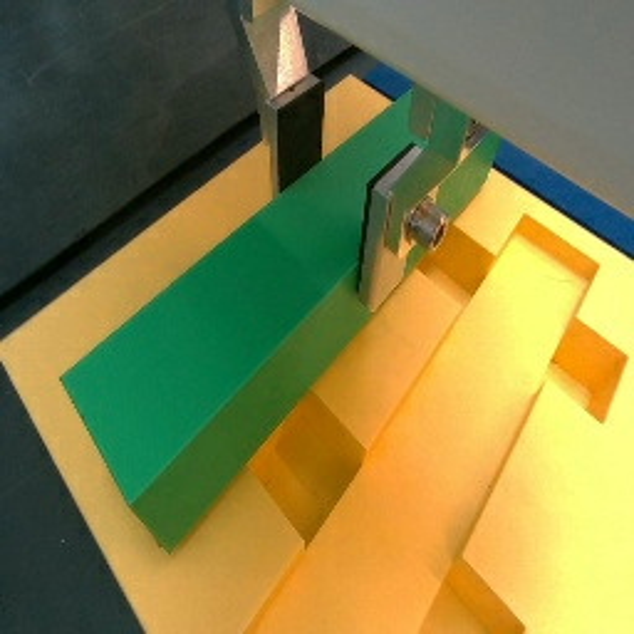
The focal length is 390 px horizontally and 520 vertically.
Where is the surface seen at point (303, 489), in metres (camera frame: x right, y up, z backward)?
(-0.003, -0.052, -0.160)

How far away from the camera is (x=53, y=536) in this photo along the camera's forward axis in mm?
174

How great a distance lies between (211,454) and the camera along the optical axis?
0.108 meters

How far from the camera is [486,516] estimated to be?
13.3 centimetres

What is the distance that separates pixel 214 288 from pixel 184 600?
0.073 meters

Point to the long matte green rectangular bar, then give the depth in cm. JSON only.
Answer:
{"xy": [236, 350], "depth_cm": 10.9}

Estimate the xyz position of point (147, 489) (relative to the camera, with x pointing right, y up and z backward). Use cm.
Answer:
(-3.8, -3.0, -9.1)

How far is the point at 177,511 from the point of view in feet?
0.353

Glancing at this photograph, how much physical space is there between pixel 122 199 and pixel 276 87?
0.180 metres

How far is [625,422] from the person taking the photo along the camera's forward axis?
0.151 meters

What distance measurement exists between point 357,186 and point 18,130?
215mm

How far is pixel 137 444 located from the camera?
0.095m

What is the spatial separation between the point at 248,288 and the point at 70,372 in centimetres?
5.1

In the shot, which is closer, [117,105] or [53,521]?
[53,521]

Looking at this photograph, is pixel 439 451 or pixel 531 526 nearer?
pixel 531 526

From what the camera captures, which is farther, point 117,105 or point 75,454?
point 117,105

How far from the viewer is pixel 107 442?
0.312ft

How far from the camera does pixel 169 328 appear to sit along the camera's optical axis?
4.34 inches
